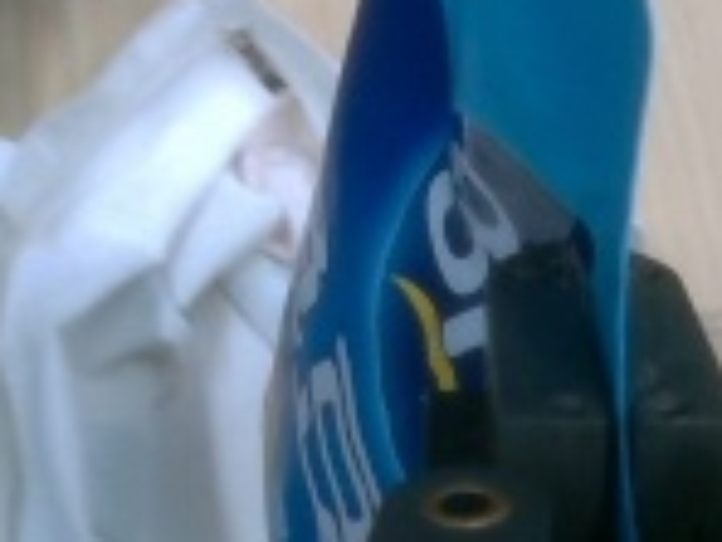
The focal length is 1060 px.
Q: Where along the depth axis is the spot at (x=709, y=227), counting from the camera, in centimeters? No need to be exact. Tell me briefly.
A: Looks like 51 centimetres.
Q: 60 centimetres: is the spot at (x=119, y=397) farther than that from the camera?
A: No.
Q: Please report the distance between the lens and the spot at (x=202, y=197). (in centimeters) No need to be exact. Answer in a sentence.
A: It's roughly 45 centimetres from the lens.
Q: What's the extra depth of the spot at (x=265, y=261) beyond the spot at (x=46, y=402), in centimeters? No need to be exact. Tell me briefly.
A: Looks like 7 centimetres.
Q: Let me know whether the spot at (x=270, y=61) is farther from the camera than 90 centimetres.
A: No.
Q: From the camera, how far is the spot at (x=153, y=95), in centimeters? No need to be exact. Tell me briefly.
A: 46 centimetres.
